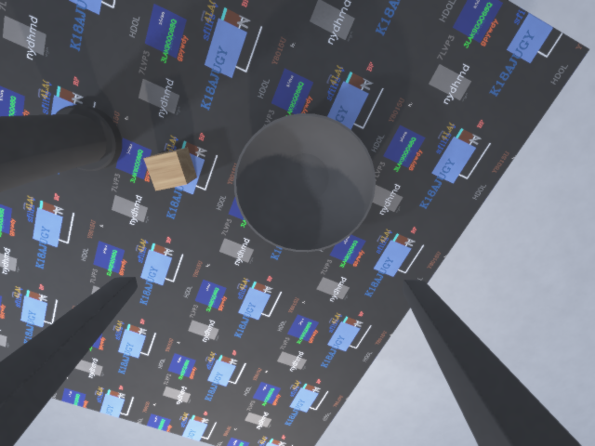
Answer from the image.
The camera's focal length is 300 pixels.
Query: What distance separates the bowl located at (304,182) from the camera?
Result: 457 millimeters
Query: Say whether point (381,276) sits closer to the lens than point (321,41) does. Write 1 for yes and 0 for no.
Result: 0
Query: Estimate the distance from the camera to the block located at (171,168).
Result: 409 millimeters
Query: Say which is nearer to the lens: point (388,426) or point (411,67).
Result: point (411,67)
